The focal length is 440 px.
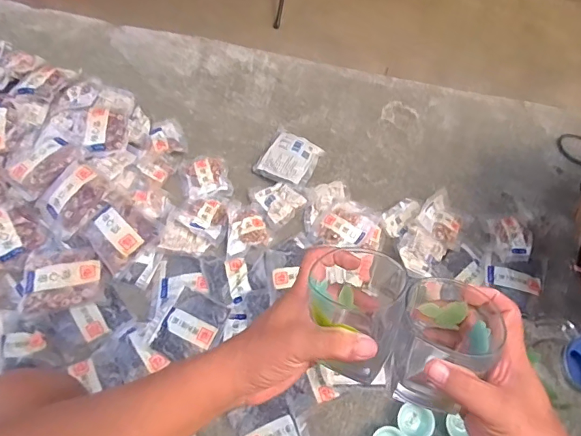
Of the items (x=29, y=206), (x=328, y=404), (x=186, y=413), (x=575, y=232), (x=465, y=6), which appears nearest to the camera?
(x=186, y=413)

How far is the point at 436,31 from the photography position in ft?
5.967

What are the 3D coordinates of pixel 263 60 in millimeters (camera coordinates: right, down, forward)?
(-72, -428, 1201)

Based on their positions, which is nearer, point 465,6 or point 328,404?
point 328,404

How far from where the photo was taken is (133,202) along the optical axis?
998 millimetres

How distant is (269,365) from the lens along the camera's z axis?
0.352 m

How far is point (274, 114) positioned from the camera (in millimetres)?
1123

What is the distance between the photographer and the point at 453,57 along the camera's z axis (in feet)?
5.752

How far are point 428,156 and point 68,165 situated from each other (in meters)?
0.829

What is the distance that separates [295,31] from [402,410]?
1.565 meters

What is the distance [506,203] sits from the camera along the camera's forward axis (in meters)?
0.978

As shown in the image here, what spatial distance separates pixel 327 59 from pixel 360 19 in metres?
0.265

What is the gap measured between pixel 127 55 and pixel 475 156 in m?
0.966

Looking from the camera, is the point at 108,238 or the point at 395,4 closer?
the point at 108,238

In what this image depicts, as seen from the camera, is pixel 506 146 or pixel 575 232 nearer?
pixel 575 232

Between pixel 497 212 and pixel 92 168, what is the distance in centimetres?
91.1

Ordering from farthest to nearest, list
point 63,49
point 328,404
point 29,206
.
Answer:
point 63,49 > point 29,206 > point 328,404

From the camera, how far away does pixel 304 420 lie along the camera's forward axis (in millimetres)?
817

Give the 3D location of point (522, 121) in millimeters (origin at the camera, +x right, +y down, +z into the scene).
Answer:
(580, -242, 1061)

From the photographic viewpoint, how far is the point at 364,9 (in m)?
1.892

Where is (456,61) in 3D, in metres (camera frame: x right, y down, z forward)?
(0.678, -0.638, 1.745)

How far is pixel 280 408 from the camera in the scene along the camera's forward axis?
821 millimetres

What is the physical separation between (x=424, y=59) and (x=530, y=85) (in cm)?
42.5
